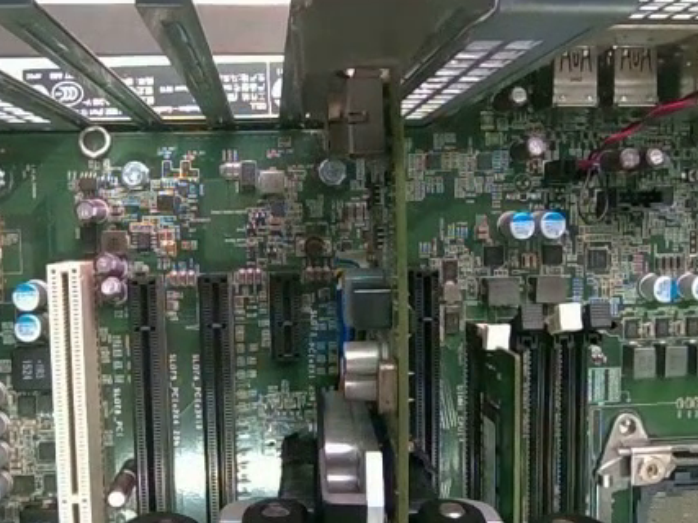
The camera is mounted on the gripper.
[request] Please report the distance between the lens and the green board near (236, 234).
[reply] Depth: 7.5 inches.
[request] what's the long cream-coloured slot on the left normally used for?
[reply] it's used for plugging an expansion card into the computer.
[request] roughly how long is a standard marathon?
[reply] a marathon is about 42.2 kilometres long.
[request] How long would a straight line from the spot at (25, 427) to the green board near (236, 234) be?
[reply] Approximately 3.3 inches.
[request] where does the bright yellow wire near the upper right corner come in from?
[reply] that wire is actually red, not yellow, and it comes in from the right edge.
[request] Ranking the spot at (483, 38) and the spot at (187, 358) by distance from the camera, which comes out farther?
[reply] The spot at (187, 358) is more distant.
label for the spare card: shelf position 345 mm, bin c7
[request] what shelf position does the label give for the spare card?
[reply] 345 mm
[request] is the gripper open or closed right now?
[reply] it looks open, with its tips apart at the bottom of the view.
